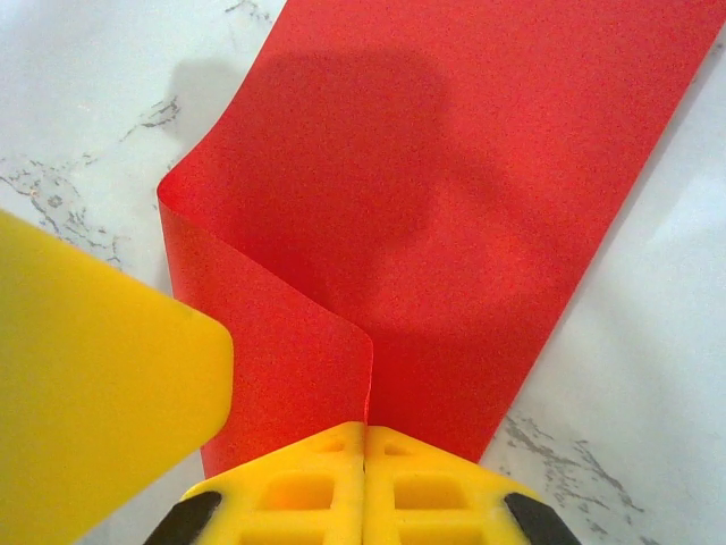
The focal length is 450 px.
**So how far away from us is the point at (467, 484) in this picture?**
Close to 6.7 centimeters.

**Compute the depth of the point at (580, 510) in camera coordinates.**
Estimated at 8.3 centimeters.

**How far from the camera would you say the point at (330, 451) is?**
7.8 centimeters from the camera.

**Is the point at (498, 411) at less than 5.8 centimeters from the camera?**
No

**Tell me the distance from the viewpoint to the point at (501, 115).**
Looks like 9.6 centimeters.

